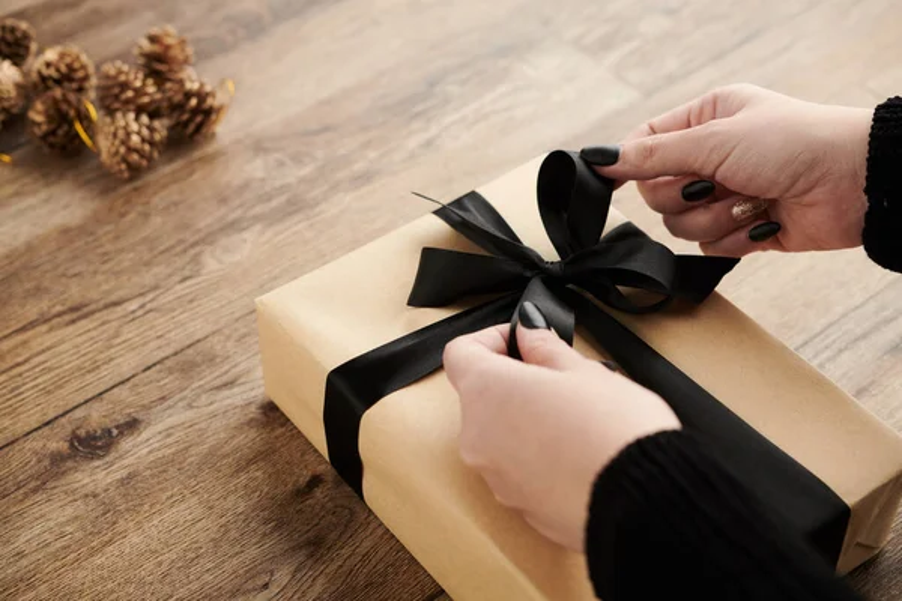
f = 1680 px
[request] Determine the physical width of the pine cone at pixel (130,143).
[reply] 3.9 cm
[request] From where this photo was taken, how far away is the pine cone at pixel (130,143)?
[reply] 107.5 cm
